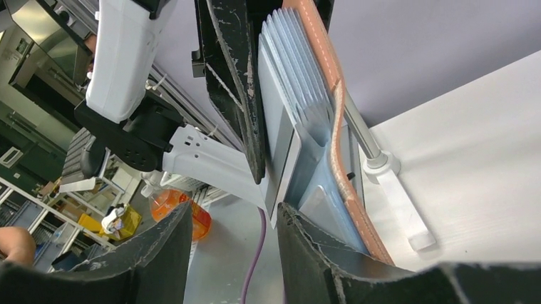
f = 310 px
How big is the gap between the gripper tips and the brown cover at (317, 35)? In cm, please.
Approx. 8.3 cm.
